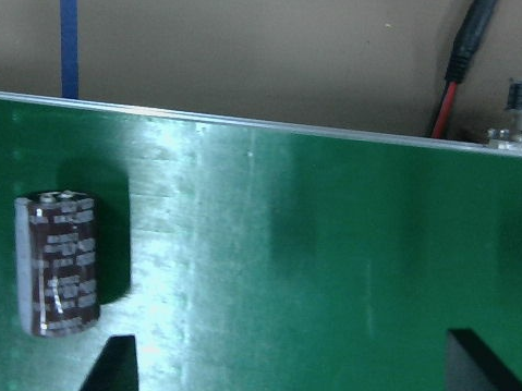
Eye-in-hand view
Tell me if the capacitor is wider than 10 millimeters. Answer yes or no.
yes
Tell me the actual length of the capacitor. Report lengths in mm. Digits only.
57
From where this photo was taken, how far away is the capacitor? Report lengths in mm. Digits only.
193
